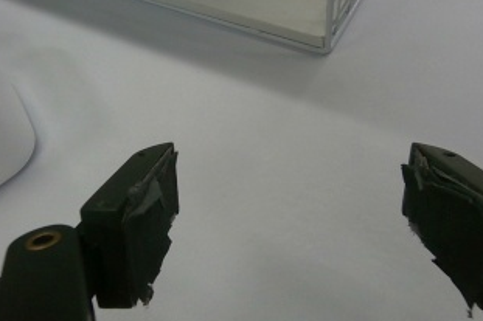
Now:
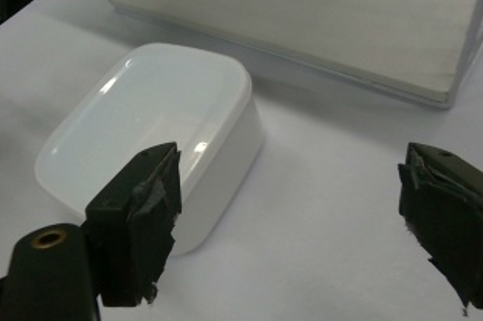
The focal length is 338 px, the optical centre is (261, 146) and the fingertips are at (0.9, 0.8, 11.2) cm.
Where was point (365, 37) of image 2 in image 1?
out of view
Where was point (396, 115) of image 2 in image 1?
[281, 62]
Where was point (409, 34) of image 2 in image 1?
out of view
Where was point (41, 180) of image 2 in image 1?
out of view
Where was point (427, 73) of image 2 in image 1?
[308, 20]
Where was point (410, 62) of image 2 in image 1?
[293, 11]
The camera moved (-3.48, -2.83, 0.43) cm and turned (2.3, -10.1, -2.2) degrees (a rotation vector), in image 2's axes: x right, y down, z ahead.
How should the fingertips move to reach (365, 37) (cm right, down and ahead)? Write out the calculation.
In image 1: out of view, so can't triangulate
Estimated depth ≈ 26.0 cm
Right of the camera = (x − centre x) × depth ÷ focal length = (365 − 261) × 26.0 ÷ 338 = 8.0 cm
Down from the camera = (y − centre y) × depth ÷ focal length = (37 − 146) × 26.0 ÷ 338 = -8.4 cm
Offset = (right, down, depth) − fingertips = (8.0, -8.4, 26.0) − (0.9, 0.8, 11.2) = (7.1, -9.2, 14.8) cm
Would closing now pinch that exact spot? no
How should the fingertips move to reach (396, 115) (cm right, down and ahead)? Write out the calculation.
In image 1: (281, 62)
Lens distortion: small
Without the rotation = (281, 62) rotated by (-2.3, 10.1, 2.2) degrees = (345, 76)
Parallax in x = 345 − 396 = -51 px
Pixels from centre = 345 − 261 = 84 px
Depth = (focal length × move right − pixels from centre × move ahead) ÷ parallax = (338 × (-3.48) − 84 × 0.43) ÷ (-51) = (-1176.24 − 36.12) ÷ (-51) = -1212.36 ÷ (-51) = 23.8 cm
Right of the camera = (x − centre x) × depth ÷ focal length = (396 − 261) × 23.8 ÷ 338 = 9.5 cm
Down from the camera = (y − centre y) × depth ÷ focal length = (115 − 146) × 23.8 ÷ 338 = -2.2 cm
Offset = (right, down, depth) − fingertips = (9.5, -2.2, 23.8) − (0.9, 0.8, 11.2) = (8.6, -3.0, 12.6) cm
Would closing now pinch that exact spot? no
